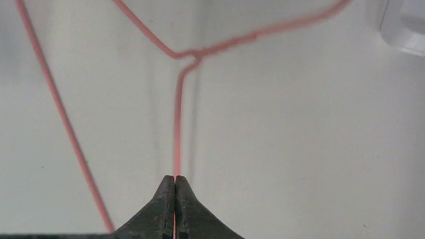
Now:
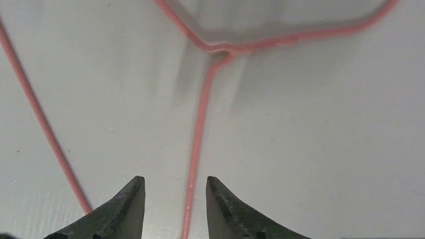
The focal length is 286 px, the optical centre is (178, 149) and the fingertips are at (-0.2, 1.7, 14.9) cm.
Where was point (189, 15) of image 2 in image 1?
[160, 30]
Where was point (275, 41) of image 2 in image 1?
[237, 41]
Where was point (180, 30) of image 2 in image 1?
[153, 43]
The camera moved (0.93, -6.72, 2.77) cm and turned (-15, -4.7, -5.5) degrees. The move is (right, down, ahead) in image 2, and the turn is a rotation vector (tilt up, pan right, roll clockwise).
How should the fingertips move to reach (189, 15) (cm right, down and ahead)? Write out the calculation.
Match in image 1: (160, 30)
Lens distortion: small
With the camera's turn undone = (160, 30) rotated by (15, 4.7, 5.5) degrees = (200, -71)
Parallax in y = -71 - 15 = -86 px
Pixels from centre = -71 - 149 = -220 px
Depth = (focal length * move down - pixels from centre * move ahead) / parallax = (286 * (-6.72) - (-220) * 2.77) / (-86) = (-1921.92 - (-609.4)) / (-86) = -1312.52 / (-86) = 15.3 cm
Right of the camera = (x - centre x) * depth / focal length = (189 - 178) * 15.3 / 286 = 0.6 cm
Down from the camera = (y - centre y) * depth / focal length = (15 - 149) * 15.3 / 286 = -7.2 cm
From the fingertips = (right, down, depth) - fingertips = (0.6, -7.2, 15.3) - (-0.2, 1.7, 14.9) = (0.8, -8.9, 0.4) cm
Would the fingertips close on that exact spot? no
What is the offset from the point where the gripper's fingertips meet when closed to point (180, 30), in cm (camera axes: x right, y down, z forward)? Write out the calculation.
Match in image 1: (153, 43)
Lens distortion: small
With the camera's turn undone = (153, 43) rotated by (15, 4.7, 5.5) degrees = (190, -54)
Parallax in y = -54 - 30 = -84 px
Pixels from centre = -54 - 149 = -203 px
Depth = (focal length * move down - pixels from centre * move ahead) / parallax = (286 * (-6.72) - (-203) * 2.77) / (-84) = (-1921.92 - (-562.31)) / (-84) = -1359.61 / (-84) = 16.2 cm
Right of the camera = (x - centre x) * depth / focal length = (180 - 178) * 16.2 / 286 = 0.1 cm
Down from the camera = (y - centre y) * depth / focal length = (30 - 149) * 16.2 / 286 = -6.7 cm
From the fingertips = (right, down, depth) - fingertips = (0.1, -6.7, 16.2) - (-0.2, 1.7, 14.9) = (0.3, -8.4, 1.3) cm
Would the fingertips close on that exact spot? no
